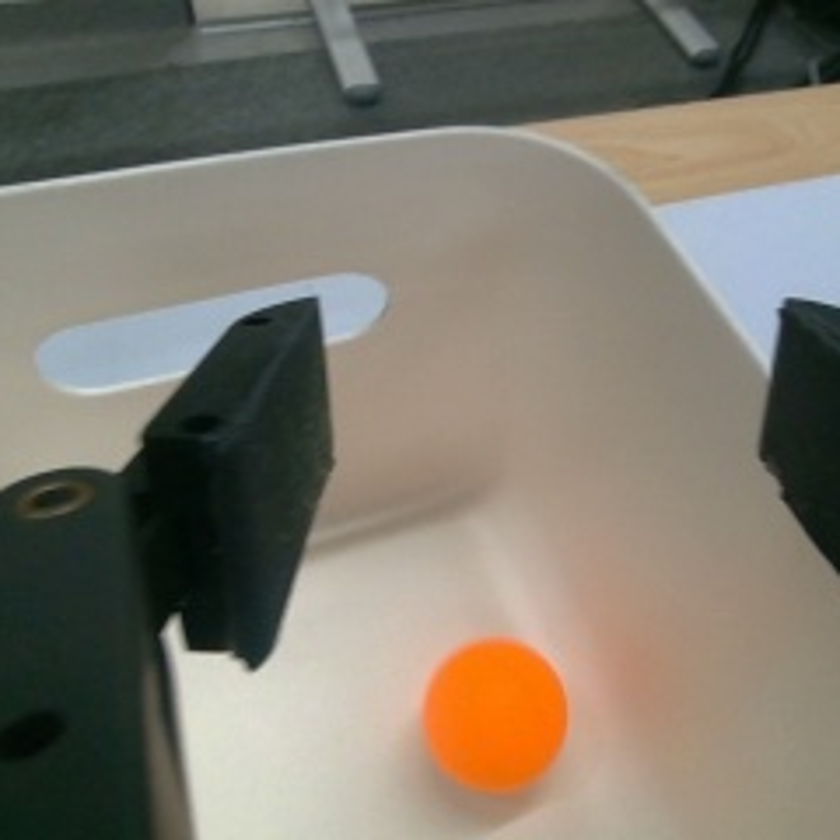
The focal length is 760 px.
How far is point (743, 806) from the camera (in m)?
0.184
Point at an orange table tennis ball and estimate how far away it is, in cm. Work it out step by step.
Position in the image: (498, 701)
Endpoints: (495, 642), (495, 792)
Apparent size = 792 - 642 = 150 px
Actual size ≈ 4.2 cm
Distance = focal length × actual size / apparent size = 760 × 4.2 / 150 = 21.3 cm
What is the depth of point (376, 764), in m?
0.229
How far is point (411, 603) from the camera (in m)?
0.256
